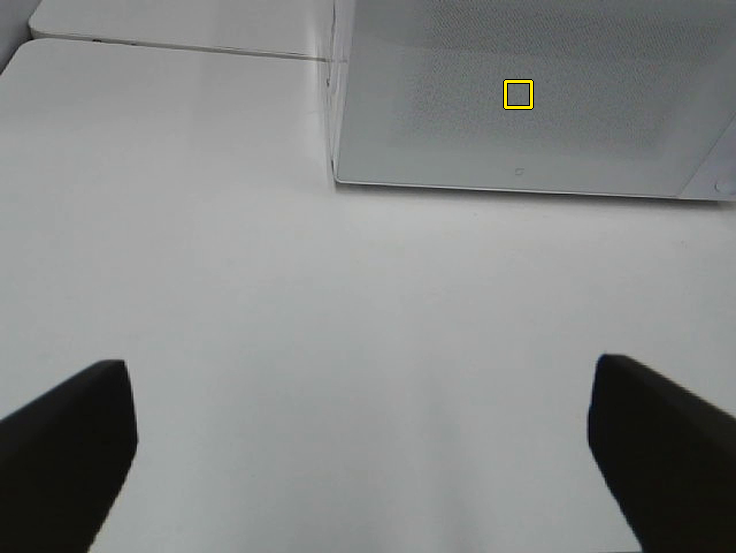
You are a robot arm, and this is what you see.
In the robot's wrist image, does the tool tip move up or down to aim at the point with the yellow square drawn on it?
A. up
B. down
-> A
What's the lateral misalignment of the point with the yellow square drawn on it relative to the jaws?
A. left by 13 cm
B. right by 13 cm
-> B
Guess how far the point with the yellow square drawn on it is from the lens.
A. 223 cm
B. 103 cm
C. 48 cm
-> C
